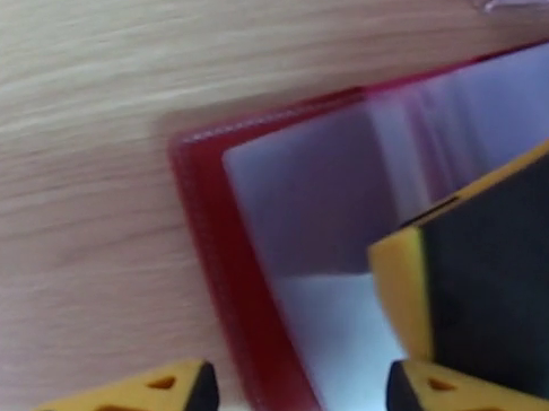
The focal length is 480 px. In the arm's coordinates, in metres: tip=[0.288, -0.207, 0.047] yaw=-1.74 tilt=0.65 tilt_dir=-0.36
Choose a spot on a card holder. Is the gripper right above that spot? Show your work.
Card holder: pixel (212, 267)
Where the gripper would land: (280, 333)
Gap right in the picture ≈ -0.020 m
Gap up in the picture ≈ 0.021 m
Picture right, in the arm's axes = (cos(yaw), sin(yaw)) = (cos(-1.74), sin(-1.74)) = (-0.168, -0.986)
Picture up, in the arm's axes = (-sin(yaw), cos(yaw)) = (0.986, -0.168)
Move = gap right · picture right + gap up · picture up = -0.020 · (-0.168, -0.986) + 0.021 · (0.986, -0.168) = (0.024, 0.016) m
Goal = tip + move = (0.288, -0.207) + (0.024, 0.016) = (0.312, -0.191) m
Length of the move = √(0.024² + 0.016²) = 0.029 m
Lined up (within 0.02 m)? 0.029 ≥ 0.02, so no
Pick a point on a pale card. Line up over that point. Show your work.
Pale card: pixel (337, 358)
Where the gripper would land: (280, 333)
Gap right in the picture ≈ 0.017 m
Gap up in the picture ≈ -0.008 m
Picture right, in the arm's axes = (cos(yaw), sin(yaw)) = (cos(-1.74), sin(-1.74)) = (-0.168, -0.986)
Picture up, in the arm's axes = (-sin(yaw), cos(yaw)) = (0.986, -0.168)
Move = gap right · picture right + gap up · picture up = 0.017 · (-0.168, -0.986) + (-0.008) · (0.986, -0.168) = (-0.011, -0.015) m
Goal = tip + move = (0.288, -0.207) + (-0.011, -0.015) = (0.277, -0.222) m
Length of the move = √((-0.011)² + (-0.015)²) = 0.019 m
Lined up before moving (within 0.02 m)? 0.019 < 0.02, so yes
